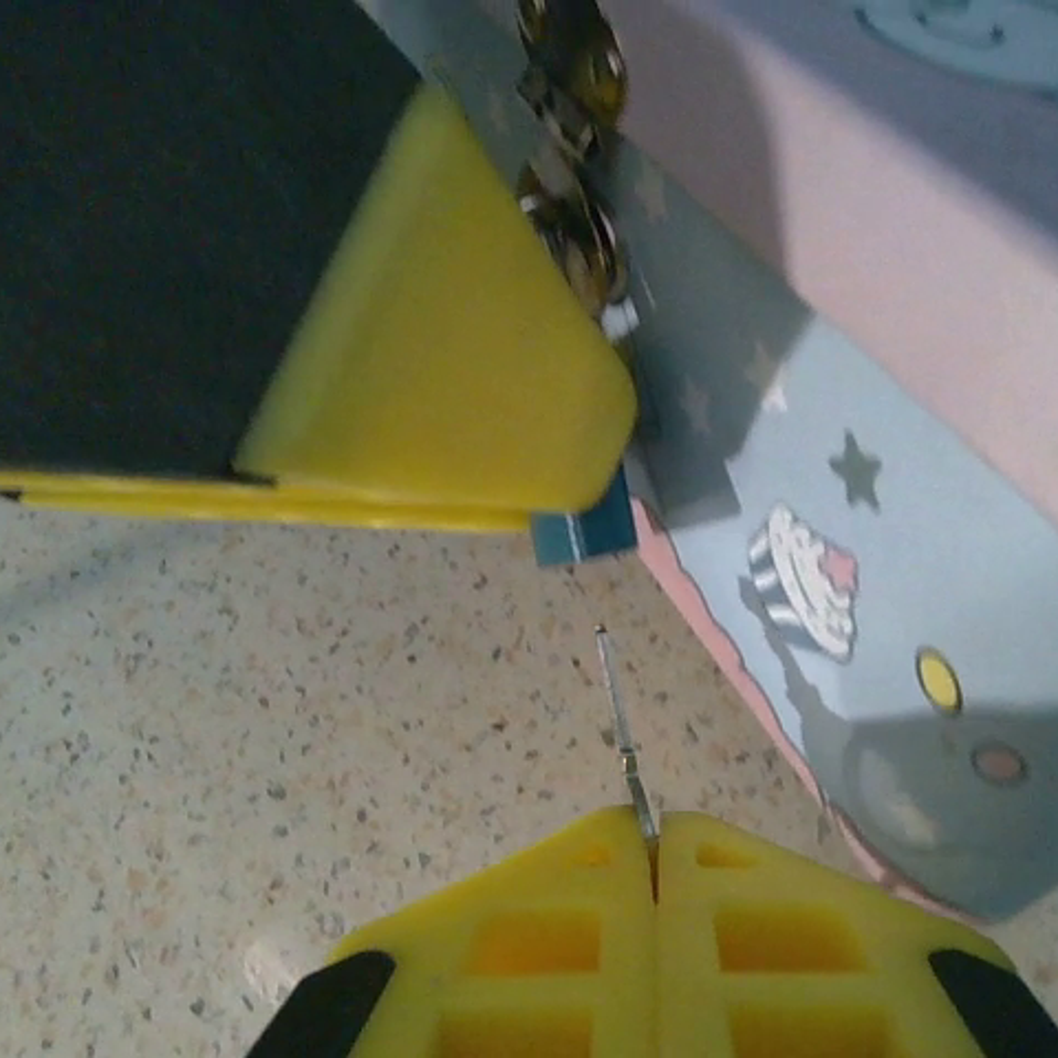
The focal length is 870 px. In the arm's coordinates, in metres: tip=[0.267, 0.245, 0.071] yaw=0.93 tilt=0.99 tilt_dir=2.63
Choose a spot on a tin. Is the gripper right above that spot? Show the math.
Tin: at (995, 441)
Going straight down, the gripper lands at: (730, 918)
Offset right in the picture ≈ 0.032 m
Offset up in the picture ≈ 0.018 m
Picture right, in the arm's axes = (cos(yaw), sin(yaw)) = (cos(0.93), sin(0.93)) = (0.598, 0.802)
Picture up, in the arm's axes = (-sin(yaw), cos(yaw)) = (-0.802, 0.598)
Move = offset right × picture right + offset up × picture up = 0.032 × (0.598, 0.802) + 0.018 × (-0.802, 0.598) = (0.005, 0.036) m
Goal = tip + move = (0.267, 0.245) + (0.005, 0.036) = (0.272, 0.281) m
Length of the move = √(0.005² + 0.036²) = 0.036 m
Lined up (within 0.02 m)? 0.036 ≥ 0.02, so no
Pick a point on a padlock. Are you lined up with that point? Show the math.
Padlock: at (576, 239)
Going straight down, the gripper lands at: (730, 918)
Offset right in the picture ≈ -0.003 m
Offset up in the picture ≈ 0.063 m
Picture right, in the arm's axes = (cos(yaw), sin(yaw)) = (cos(0.93), sin(0.93)) = (0.598, 0.802)
Picture up, in the arm's axes = (-sin(yaw), cos(yaw)) = (-0.802, 0.598)
Move = offset right × picture right + offset up × picture up = -0.003 × (0.598, 0.802) + 0.063 × (-0.802, 0.598) = (-0.052, 0.035) m
Goal = tip + move = (0.267, 0.245) + (-0.052, 0.035) = (0.215, 0.280) m
Length of the move = √((-0.052)² + 0.035²) = 0.063 m
Lined up (within 0.02 m)? 0.063 ≥ 0.02, so no
